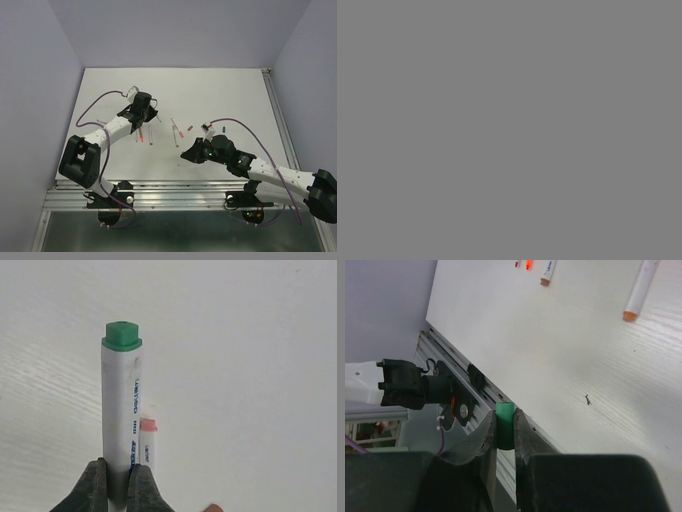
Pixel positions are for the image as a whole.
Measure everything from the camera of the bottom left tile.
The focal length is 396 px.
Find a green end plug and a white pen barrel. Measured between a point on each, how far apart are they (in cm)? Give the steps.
Green end plug: at (121, 335), depth ≈ 11.9 cm
White pen barrel: at (119, 418), depth ≈ 13.1 cm
Difference in the image plane ≈ 2.5 cm
Depth difference = 13.1 − 11.9 = 1.2 cm
Distance = √(difference in the image plane² + depth difference²) = √(2.5² + 1.2²) = 2.8 cm
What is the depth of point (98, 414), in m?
0.260
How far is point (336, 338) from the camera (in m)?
0.398
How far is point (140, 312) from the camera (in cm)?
26.5
